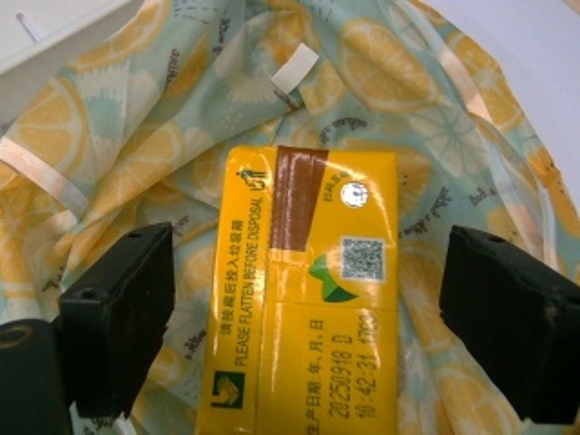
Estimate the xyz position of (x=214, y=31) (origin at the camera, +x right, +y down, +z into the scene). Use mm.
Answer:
(-29, -72, 151)

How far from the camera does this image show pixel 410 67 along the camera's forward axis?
0.167 m

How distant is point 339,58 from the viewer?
181mm

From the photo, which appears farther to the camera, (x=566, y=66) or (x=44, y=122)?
(x=566, y=66)

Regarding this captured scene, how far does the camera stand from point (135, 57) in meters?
0.137

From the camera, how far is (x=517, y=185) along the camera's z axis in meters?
0.178

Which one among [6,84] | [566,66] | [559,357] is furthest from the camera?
[566,66]

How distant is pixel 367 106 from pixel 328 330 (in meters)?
0.132

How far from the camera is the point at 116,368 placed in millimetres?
66

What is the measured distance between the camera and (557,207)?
0.575 feet

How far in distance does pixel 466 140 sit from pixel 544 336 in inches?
5.06

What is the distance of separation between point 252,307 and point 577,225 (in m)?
0.165

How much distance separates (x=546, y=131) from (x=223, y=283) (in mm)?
220

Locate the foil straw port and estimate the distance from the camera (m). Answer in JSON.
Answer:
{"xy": [354, 193], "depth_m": 0.090}

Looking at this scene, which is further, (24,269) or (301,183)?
(24,269)

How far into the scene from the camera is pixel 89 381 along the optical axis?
65 mm

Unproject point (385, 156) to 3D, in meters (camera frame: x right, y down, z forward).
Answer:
(0.022, -0.014, 0.093)

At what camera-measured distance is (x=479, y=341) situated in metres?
0.086
